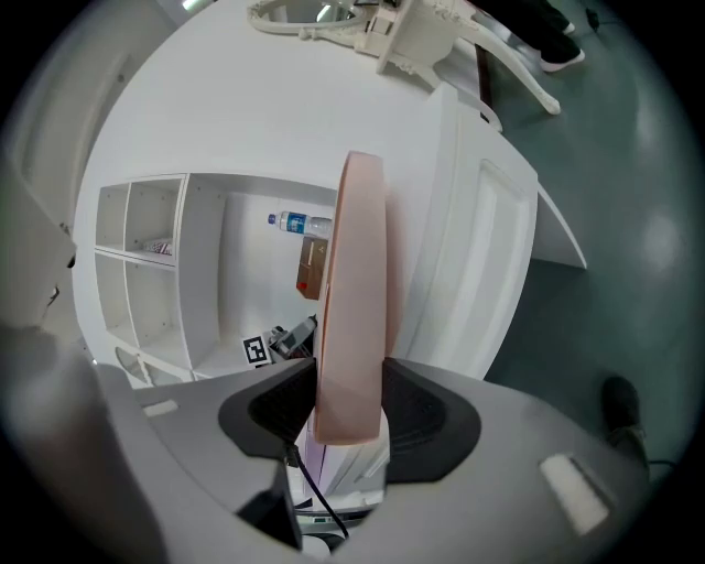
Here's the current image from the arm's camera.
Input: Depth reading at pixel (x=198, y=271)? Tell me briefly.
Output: From where the picture was taken, pixel (x=198, y=271) is about 482 mm away.
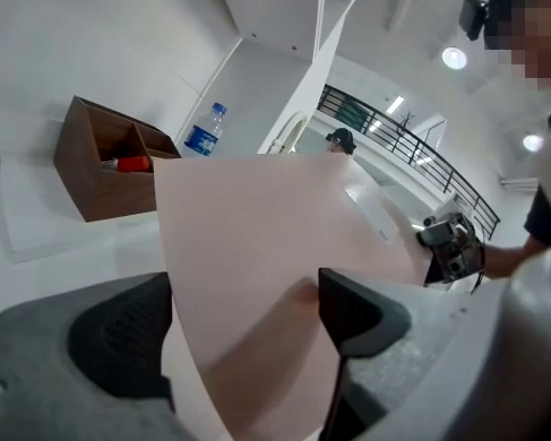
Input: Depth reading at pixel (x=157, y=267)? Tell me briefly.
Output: From where the picture was taken, pixel (x=157, y=267) is about 186 mm away.
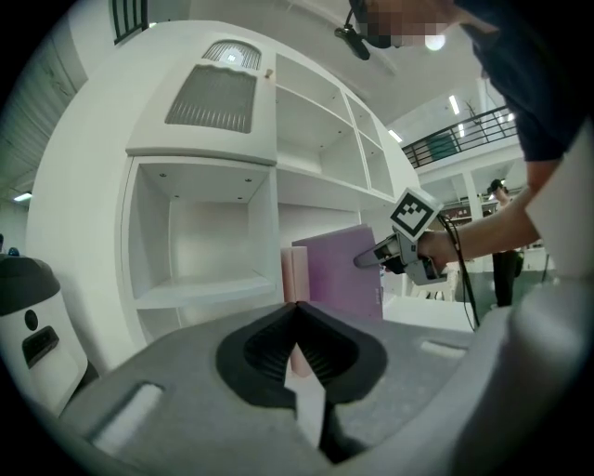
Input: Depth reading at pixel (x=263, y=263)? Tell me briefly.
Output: From where the picture was taken, pixel (x=263, y=263) is about 327 mm away.
